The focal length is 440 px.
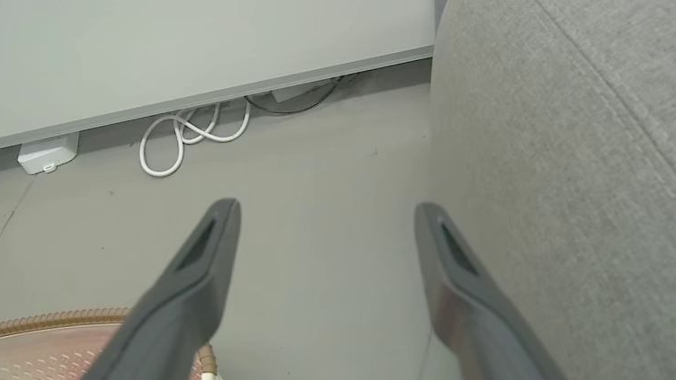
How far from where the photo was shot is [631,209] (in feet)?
0.464

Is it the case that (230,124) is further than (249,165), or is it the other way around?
(230,124)

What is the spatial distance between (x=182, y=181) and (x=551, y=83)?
1.944ft

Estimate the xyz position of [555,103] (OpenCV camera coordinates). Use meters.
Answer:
(0.092, -0.037, 0.185)

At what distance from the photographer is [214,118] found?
761 millimetres

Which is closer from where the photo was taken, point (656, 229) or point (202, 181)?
point (656, 229)

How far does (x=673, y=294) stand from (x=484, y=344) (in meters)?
0.090

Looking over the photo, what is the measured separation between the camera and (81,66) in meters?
0.638

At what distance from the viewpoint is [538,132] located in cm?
19.1

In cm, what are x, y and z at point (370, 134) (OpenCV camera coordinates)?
(4.9, -8.6, 67.8)

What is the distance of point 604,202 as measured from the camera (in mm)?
152

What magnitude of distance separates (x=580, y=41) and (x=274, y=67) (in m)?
0.540

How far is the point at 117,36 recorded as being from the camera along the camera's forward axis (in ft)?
2.000

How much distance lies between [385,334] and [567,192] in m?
0.333

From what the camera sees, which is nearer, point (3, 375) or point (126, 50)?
point (3, 375)

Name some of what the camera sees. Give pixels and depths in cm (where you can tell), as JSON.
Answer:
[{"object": "seat", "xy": [658, 142], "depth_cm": 14.3}, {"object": "coiled white cable", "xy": [191, 136]}, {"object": "basket", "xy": [30, 321], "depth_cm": 35.6}, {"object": "white box", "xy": [47, 152], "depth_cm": 74.8}]

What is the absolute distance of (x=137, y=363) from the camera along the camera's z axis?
6.6 centimetres

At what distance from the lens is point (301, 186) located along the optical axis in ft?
2.059
